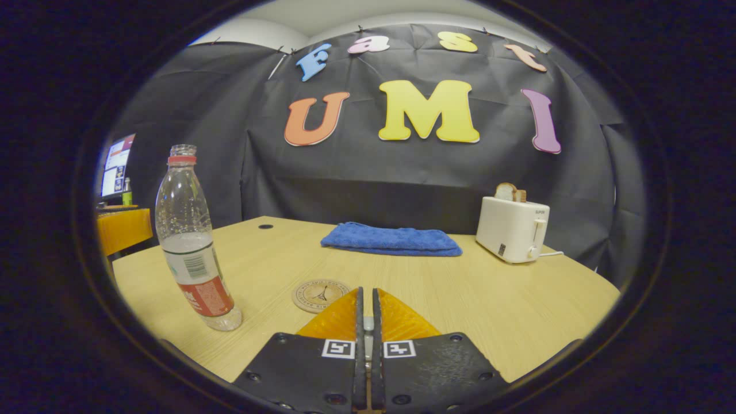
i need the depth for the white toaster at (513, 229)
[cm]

33.2 cm

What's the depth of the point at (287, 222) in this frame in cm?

66.3 cm

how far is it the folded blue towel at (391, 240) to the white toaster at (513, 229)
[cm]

30.9 cm

